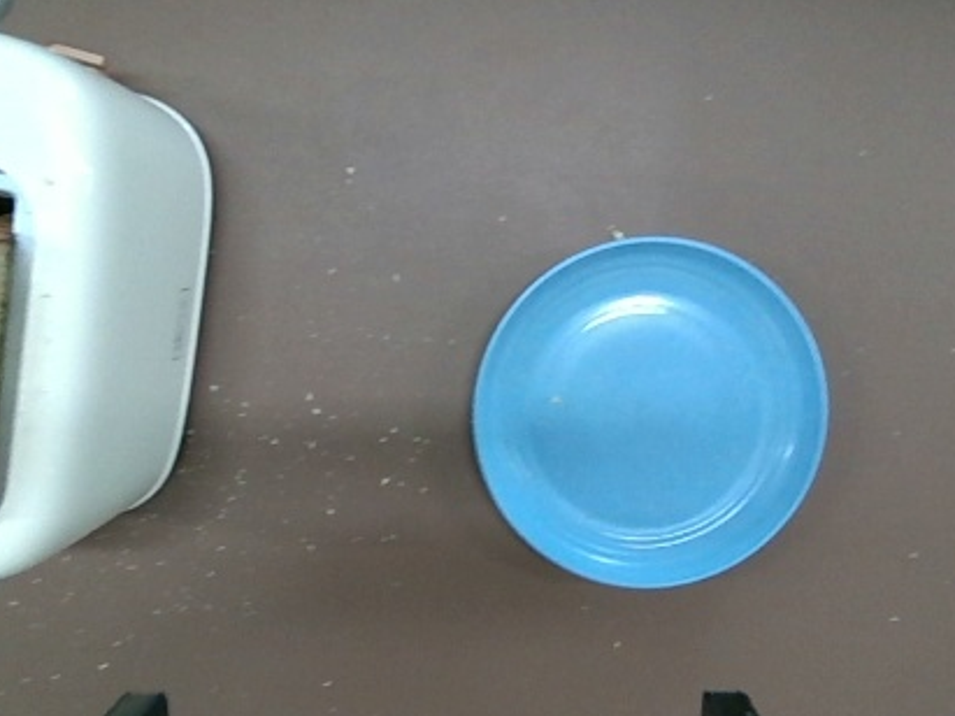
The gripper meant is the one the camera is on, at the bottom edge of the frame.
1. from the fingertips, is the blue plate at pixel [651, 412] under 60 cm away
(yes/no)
yes
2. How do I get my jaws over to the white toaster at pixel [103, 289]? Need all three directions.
left: 14.8 cm; up: 7.7 cm; forward: 20.5 cm
